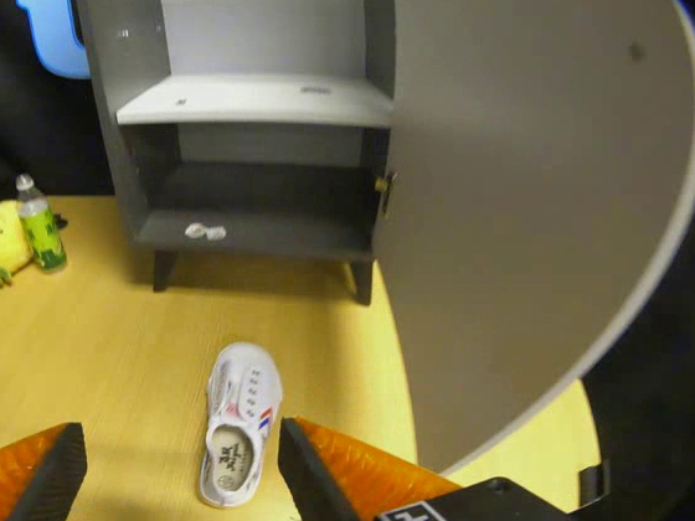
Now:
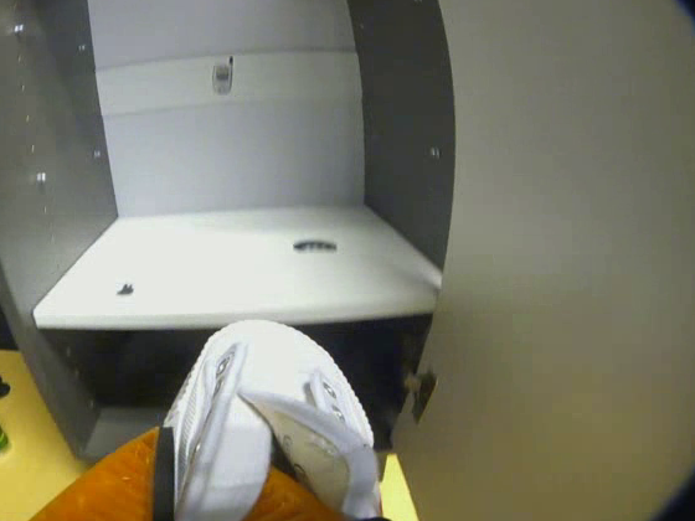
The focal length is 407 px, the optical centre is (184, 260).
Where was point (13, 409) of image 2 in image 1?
[69, 236]
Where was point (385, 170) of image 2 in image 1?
[373, 50]
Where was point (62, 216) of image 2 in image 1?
[137, 61]
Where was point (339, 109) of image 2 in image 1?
[344, 7]
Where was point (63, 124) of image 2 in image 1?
[137, 5]
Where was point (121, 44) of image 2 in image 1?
out of view
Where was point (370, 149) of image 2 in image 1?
[366, 36]
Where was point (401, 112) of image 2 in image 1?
[380, 8]
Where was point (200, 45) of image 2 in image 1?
out of view
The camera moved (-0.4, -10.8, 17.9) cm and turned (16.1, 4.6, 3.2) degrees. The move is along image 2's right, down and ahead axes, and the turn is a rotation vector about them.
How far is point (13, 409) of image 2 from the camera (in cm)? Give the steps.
In image 1: (69, 236)
Lens distortion: too large to triangulate
Depth by eye ≈ 62.1 cm
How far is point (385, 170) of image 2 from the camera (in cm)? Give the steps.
In image 1: (373, 50)
Lens distortion: too large to triangulate
Depth by eye ≈ 41.4 cm
